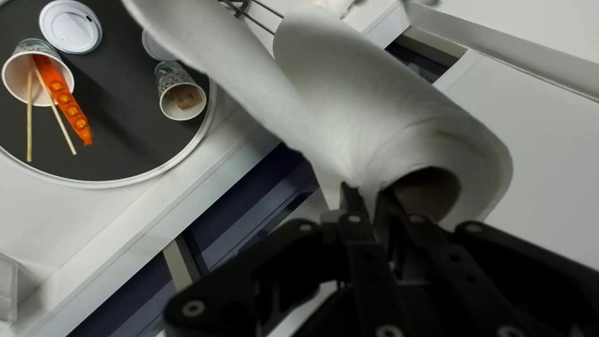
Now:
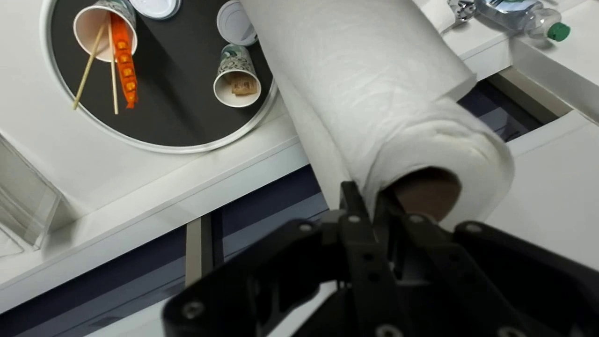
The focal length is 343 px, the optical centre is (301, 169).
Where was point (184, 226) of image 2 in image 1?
[160, 253]
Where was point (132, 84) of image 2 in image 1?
[82, 121]
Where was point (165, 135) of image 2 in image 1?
[117, 167]
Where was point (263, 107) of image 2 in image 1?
[207, 115]
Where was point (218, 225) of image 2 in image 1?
[192, 242]
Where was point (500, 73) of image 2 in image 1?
[404, 33]
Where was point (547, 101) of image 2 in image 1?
[446, 48]
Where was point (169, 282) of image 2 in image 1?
[156, 317]
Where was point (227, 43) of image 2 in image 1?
[158, 61]
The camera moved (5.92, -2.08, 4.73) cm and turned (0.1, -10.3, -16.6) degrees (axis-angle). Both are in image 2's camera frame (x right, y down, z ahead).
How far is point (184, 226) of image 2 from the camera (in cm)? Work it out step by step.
Match in image 1: (160, 253)
Lens distortion: small
Corrected for the turn = (160, 253) rotated by (-0.1, 10.3, 16.6) degrees = (210, 216)
Parallax in x = 210 − 184 = 26 px
Pixels from centre = 210 − 301 = -91 px
Depth = (focal length × move right − pixels from centre × move ahead) / parallax = (343 × 5.92 − (-91) × 4.73) / 26 = (2030.56 − (-430.43)) / 26 = 2460.99 / 26 = 94.7 cm
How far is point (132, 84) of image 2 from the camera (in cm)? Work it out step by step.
Match in image 1: (82, 121)
Lens distortion: small
Corrected for the turn = (82, 121) rotated by (-0.1, 10.3, 16.6) degrees = (180, 79)
Parallax in x = 180 − 132 = 48 px
Pixels from centre = 180 − 301 = -121 px
Depth = (focal length × move right − pixels from centre × move ahead) / parallax = (343 × 5.92 − (-121) × 4.73) / 48 = (2030.56 − (-572.33)) / 48 = 2602.89 / 48 = 54.2 cm
